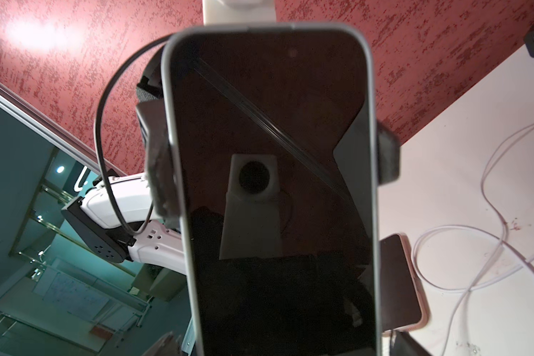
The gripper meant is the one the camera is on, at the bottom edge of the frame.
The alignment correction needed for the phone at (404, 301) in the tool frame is 16.8 cm right and 16.6 cm down.
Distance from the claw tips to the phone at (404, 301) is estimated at 29.9 cm.
